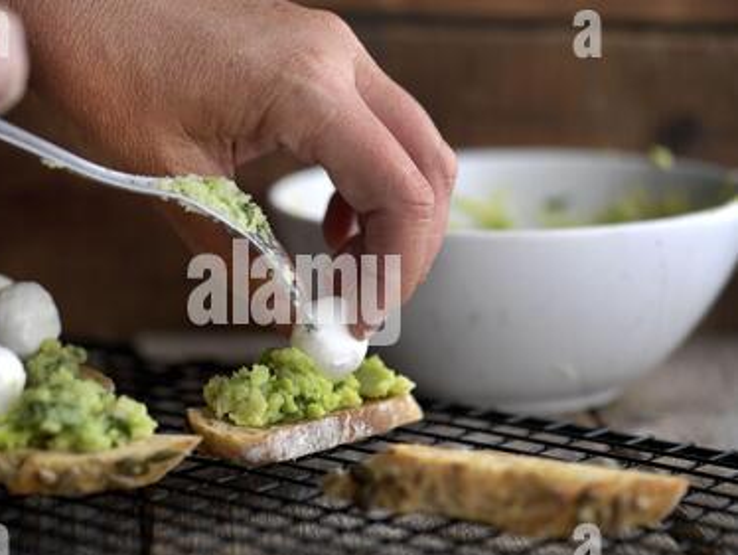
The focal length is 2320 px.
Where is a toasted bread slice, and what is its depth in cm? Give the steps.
Position in the image: (510, 488)
Edge pixels: (328, 476), (675, 504)
Span in the image = √((675 - 328)² + (504 - 476)²) = 348 px
Physical span ≈ 8.5 cm
Distance from the camera = focal length · physical span / span in the image = 2320 · 8.5 / 348 = 56.7 cm
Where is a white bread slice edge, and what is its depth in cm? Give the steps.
Position in the image: (300, 431)
Edge pixels: (200, 447), (423, 415)
Span in the image = √((423 - 200)² + (447 - 415)²) = 225 px
Physical span ≈ 6.0 cm
Distance from the camera = focal length · physical span / span in the image = 2320 · 6.0 / 225 = 61.9 cm
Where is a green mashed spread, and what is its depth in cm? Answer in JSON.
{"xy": [48, 413], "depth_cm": 58.8}
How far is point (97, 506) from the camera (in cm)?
59.4
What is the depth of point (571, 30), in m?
0.871
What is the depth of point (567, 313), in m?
0.709
